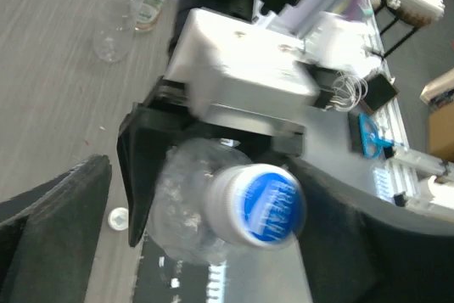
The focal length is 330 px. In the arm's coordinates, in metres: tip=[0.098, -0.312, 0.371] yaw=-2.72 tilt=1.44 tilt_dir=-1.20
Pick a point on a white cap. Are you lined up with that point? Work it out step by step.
White cap: pixel (255, 203)
Where the gripper would land, going straight down: (185, 174)
Gap right in the picture ≈ 0.011 m
Gap up in the picture ≈ -0.028 m
Picture right, in the arm's axes = (cos(yaw), sin(yaw)) = (cos(-2.72), sin(-2.72)) = (-0.912, -0.409)
Picture up, in the arm's axes = (-sin(yaw), cos(yaw)) = (0.409, -0.912)
Move = gap right × picture right + gap up × picture up = 0.011 × (-0.912, -0.409) + (-0.028) × (0.409, -0.912) = (-0.021, 0.021) m
New position = tip + move = (0.098, -0.312) + (-0.021, 0.021) = (0.077, -0.291) m
Length of the move = √((-0.021)² + 0.021²) = 0.030 m
Lined up (within 0.02 m)? 0.030 ≥ 0.02, so no
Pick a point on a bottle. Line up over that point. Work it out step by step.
Bottle: pixel (219, 205)
Where the gripper would land, going straight down: (185, 174)
Gap right in the picture ≈ 0.001 m
Gap up in the picture ≈ -0.027 m
Picture right, in the arm's axes = (cos(yaw), sin(yaw)) = (cos(-2.72), sin(-2.72)) = (-0.912, -0.409)
Picture up, in the arm's axes = (-sin(yaw), cos(yaw)) = (0.409, -0.912)
Move = gap right × picture right + gap up × picture up = 0.001 × (-0.912, -0.409) + (-0.027) × (0.409, -0.912) = (-0.012, 0.024) m
New position = tip + move = (0.098, -0.312) + (-0.012, 0.024) = (0.086, -0.288) m
Length of the move = √((-0.012)² + 0.024²) = 0.027 m
Lined up to begin with (within 0.02 m)? 0.027 ≥ 0.02, so no
